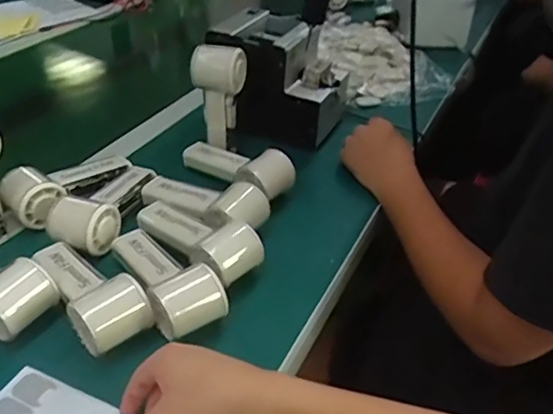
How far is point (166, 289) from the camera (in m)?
0.523
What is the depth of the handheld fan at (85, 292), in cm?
53.2
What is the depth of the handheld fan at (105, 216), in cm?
64.5
